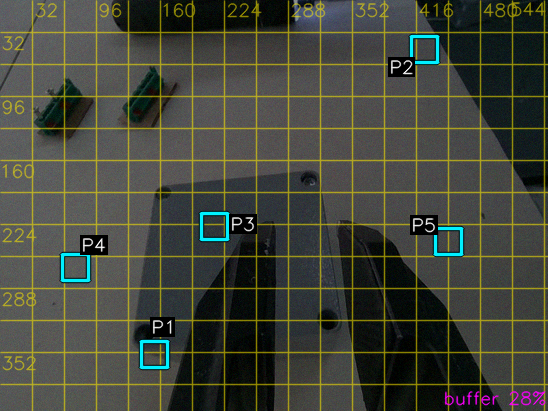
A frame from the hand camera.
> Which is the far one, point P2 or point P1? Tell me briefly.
Probably point P2.
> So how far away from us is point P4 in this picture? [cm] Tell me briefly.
It's 21.2 cm away.
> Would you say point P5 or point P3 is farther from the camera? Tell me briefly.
I'd go with point P5.
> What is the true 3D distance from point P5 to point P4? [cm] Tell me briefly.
~22.9 cm
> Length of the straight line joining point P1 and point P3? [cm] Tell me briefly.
I'd say 5.5 cm.
